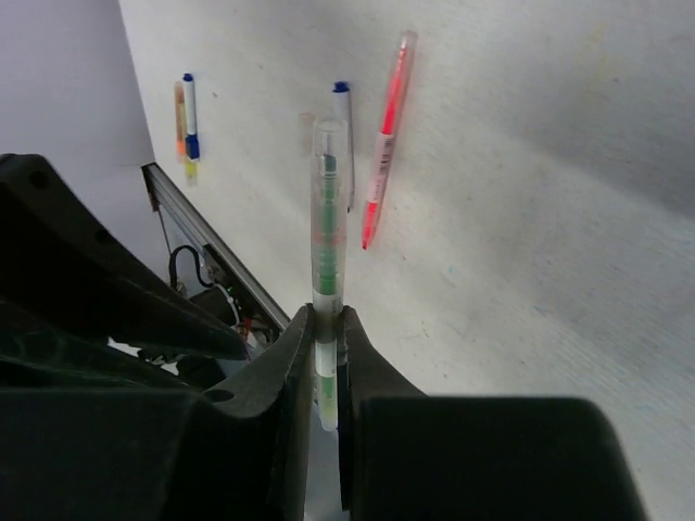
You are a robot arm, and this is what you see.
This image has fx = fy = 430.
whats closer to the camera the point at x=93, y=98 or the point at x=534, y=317 The point at x=534, y=317.
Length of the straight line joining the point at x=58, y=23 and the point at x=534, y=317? 66.2 centimetres.
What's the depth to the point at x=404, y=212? 26.6 centimetres.
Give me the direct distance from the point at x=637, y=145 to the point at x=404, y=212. 13.4 centimetres.
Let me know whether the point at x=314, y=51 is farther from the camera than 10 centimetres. Yes.
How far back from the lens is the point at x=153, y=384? 17.2 centimetres.
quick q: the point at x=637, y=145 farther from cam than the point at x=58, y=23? No.
